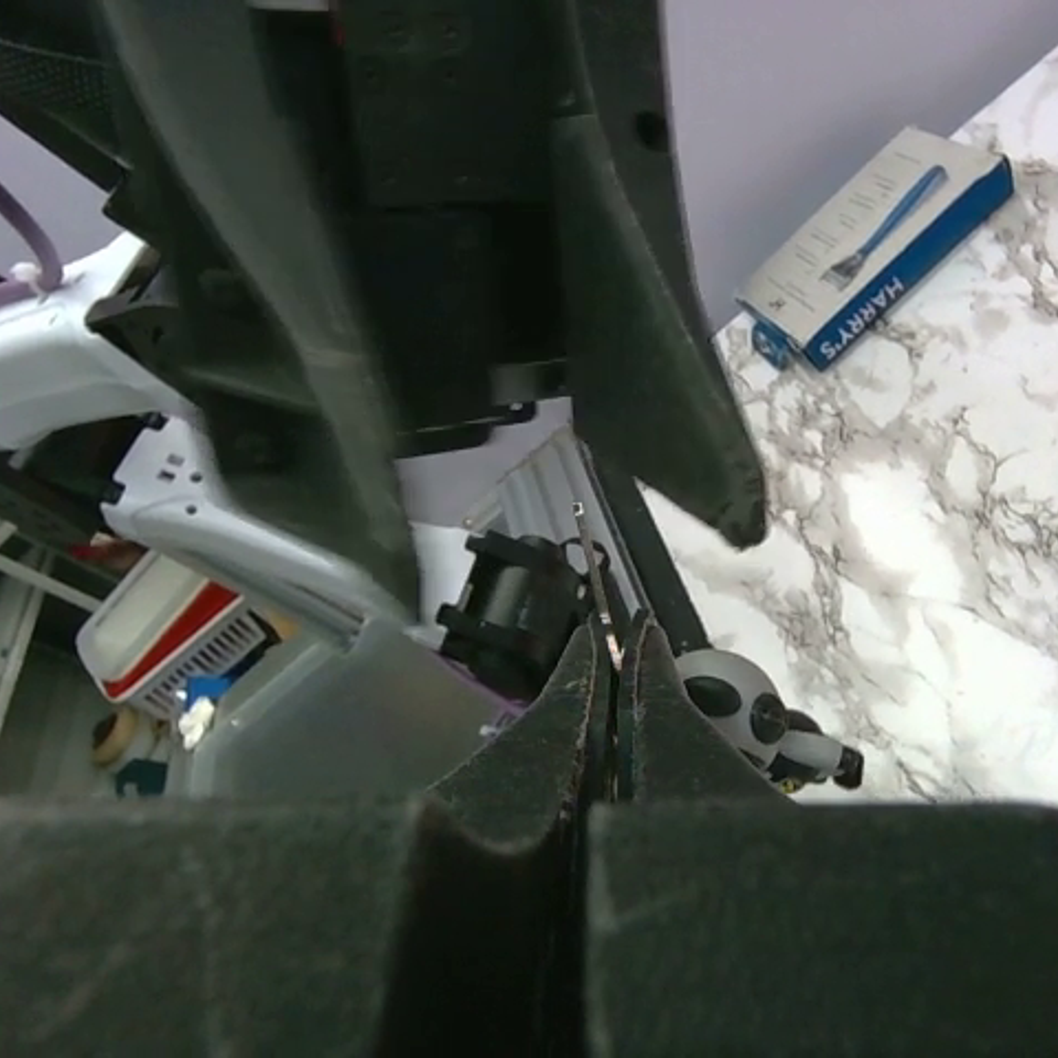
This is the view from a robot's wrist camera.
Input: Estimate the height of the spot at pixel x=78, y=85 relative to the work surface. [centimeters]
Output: 42.8 centimeters
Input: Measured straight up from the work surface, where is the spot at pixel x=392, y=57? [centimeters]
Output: 39.7 centimeters
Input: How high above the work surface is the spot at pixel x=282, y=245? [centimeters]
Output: 39.8 centimeters
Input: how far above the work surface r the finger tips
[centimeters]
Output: 32.4 centimeters
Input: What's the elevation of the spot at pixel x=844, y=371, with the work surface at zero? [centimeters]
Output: 0.0 centimeters
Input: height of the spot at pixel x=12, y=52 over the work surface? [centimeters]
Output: 44.0 centimeters
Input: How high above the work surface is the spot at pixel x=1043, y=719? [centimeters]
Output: 0.0 centimeters
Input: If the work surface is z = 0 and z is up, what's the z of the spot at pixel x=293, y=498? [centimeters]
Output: 36.8 centimeters
